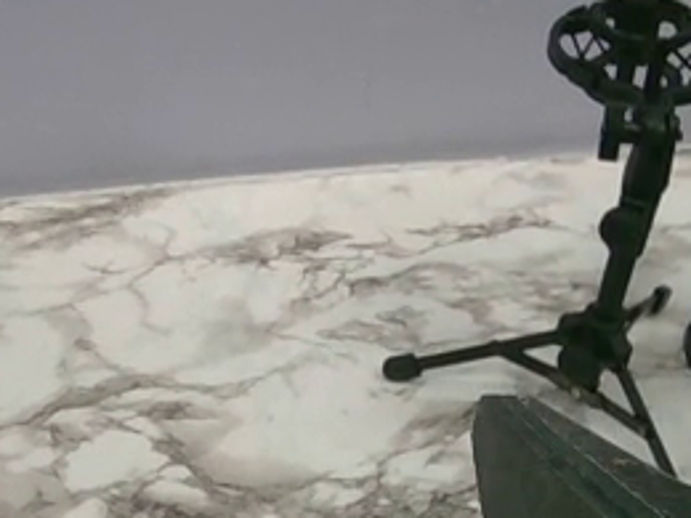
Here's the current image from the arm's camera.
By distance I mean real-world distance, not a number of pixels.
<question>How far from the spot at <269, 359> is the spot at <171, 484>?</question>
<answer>I get 10.9 centimeters.</answer>
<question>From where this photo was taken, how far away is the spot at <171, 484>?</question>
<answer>The spot at <171, 484> sits about 56.1 centimeters away.</answer>
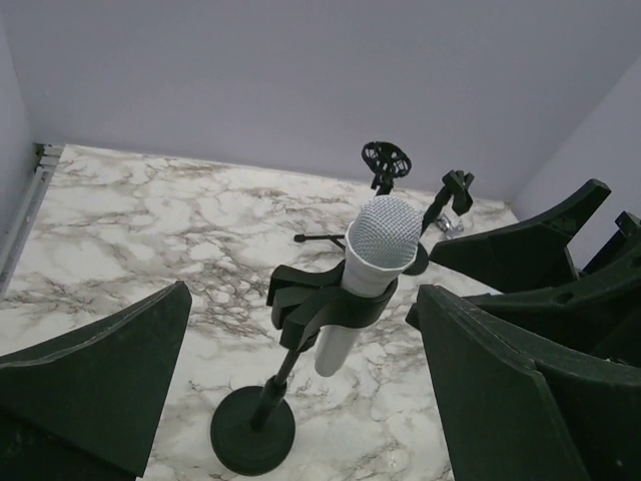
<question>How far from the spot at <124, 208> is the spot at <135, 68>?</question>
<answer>I get 24.9 centimeters.</answer>
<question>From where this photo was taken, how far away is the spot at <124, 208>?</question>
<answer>The spot at <124, 208> sits about 68.7 centimeters away.</answer>
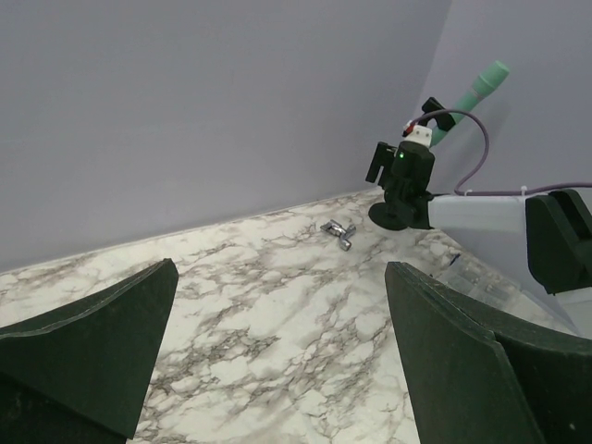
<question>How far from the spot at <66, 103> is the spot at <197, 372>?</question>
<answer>I get 45.2 centimeters.</answer>
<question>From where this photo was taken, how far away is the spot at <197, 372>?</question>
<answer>The spot at <197, 372> sits about 54.3 centimeters away.</answer>
